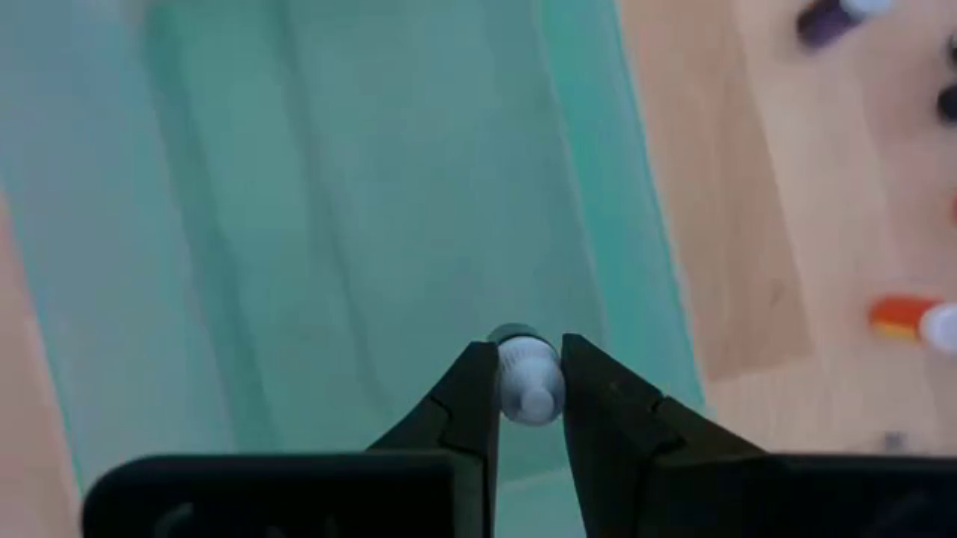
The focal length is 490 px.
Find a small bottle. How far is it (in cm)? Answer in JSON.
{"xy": [912, 319], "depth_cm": 19.4}
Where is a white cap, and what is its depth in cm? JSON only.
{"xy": [530, 371], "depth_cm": 9.0}
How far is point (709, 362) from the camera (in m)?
0.20
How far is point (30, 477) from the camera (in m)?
0.20
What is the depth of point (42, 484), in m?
0.20
